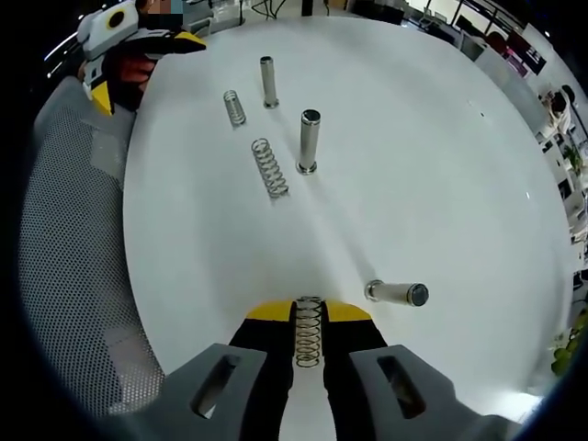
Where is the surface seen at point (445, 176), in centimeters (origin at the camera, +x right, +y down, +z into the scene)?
(15.2, -4.2, 16.5)

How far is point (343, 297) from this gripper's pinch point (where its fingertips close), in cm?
2.5

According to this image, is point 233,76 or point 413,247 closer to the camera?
point 413,247

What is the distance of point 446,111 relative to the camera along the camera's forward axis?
0.207 metres

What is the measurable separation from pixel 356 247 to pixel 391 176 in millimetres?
74

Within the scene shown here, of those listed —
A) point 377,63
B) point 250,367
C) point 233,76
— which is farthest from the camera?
point 377,63

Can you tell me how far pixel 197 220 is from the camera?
0.467ft

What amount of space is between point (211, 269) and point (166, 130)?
6.94 inches

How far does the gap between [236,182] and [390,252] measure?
136 mm

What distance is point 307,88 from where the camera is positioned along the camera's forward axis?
0.197 metres

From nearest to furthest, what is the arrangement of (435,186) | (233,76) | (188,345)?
(188,345)
(435,186)
(233,76)

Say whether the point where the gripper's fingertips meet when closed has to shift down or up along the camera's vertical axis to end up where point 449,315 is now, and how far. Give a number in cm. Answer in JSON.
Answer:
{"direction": "down", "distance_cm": 2.8}

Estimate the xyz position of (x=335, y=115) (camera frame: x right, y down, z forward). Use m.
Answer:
(0.034, -0.105, 0.182)

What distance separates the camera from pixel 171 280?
0.412 feet

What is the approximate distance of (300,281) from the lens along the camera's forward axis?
0.131 metres

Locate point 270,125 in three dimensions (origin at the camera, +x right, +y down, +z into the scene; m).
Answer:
(-0.031, -0.089, 0.175)

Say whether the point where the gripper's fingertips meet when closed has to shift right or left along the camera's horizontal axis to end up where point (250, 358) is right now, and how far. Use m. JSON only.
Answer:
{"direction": "left", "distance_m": 0.022}

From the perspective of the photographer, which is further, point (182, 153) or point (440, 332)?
point (182, 153)

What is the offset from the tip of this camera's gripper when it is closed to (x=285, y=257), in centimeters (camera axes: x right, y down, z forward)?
(-1.6, -3.2, 1.1)

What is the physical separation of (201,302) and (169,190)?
105 millimetres

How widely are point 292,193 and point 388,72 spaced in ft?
0.880

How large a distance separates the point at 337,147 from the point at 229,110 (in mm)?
121

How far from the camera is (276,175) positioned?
0.504ft

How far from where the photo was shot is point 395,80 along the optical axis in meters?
0.219

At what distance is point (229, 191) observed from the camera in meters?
0.151

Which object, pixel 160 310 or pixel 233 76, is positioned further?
pixel 233 76

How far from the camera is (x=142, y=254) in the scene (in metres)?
0.130
